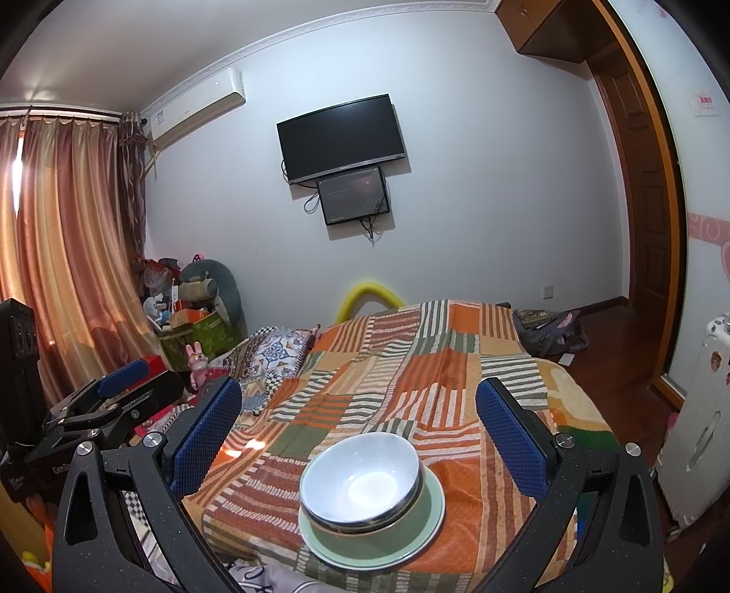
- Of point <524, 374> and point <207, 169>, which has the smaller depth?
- Point <524, 374>.
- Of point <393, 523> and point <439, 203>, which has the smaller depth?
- Point <393, 523>.
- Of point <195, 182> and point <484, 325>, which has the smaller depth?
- Point <484, 325>.
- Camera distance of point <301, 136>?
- Approx. 1.5 m.
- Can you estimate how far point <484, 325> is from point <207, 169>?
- Approx. 2.0 m.
